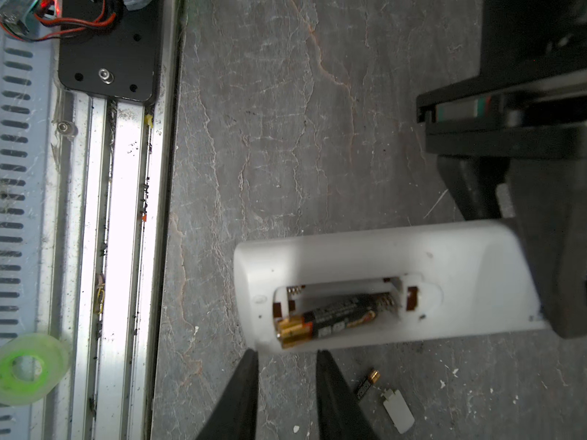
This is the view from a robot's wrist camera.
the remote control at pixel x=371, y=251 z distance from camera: 9.8 cm
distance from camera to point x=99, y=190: 21.6 cm
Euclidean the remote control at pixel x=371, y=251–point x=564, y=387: 55.1 cm
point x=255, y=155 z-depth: 25.1 cm
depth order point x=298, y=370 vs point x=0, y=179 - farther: point x=298, y=370
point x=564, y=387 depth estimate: 39.9 cm
